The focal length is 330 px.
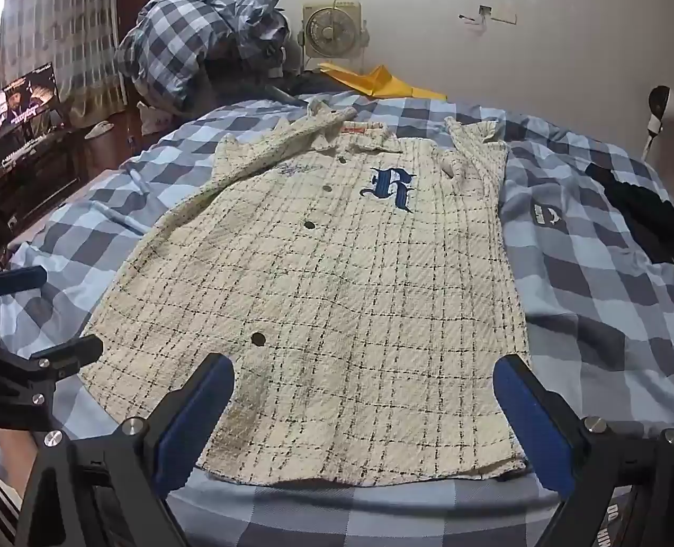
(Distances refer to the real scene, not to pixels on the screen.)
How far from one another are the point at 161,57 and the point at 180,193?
1167 mm

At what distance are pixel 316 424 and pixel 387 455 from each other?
63 mm

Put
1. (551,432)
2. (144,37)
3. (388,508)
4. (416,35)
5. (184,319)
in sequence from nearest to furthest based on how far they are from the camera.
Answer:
(551,432) < (388,508) < (184,319) < (144,37) < (416,35)

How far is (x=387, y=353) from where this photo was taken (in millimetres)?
303

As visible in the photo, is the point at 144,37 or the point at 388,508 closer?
the point at 388,508

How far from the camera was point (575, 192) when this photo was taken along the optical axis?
0.54 metres

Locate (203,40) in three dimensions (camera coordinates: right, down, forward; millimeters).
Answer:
(-631, -1037, 1106)

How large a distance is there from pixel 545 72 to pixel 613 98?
1.646ft

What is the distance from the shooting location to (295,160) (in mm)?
593

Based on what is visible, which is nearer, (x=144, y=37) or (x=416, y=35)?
(x=144, y=37)

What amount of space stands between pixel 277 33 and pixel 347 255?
1.39 m

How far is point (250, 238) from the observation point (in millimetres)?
420

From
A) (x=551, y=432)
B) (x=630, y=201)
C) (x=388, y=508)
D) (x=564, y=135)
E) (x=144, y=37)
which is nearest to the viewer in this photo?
(x=551, y=432)

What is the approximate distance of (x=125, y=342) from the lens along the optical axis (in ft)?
1.01

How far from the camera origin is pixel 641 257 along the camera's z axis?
0.39 metres

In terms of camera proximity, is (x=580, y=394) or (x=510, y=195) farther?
(x=510, y=195)

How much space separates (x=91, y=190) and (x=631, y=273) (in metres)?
1.08

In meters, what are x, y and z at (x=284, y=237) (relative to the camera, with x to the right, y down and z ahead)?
(-0.069, -0.048, 0.426)

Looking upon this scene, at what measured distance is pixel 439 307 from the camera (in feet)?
1.07

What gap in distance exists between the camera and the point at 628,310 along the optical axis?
0.32 meters

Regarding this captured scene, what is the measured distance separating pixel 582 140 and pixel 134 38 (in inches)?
77.73

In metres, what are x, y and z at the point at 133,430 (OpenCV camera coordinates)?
(-0.055, 0.041, 0.067)

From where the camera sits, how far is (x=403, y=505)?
197 mm
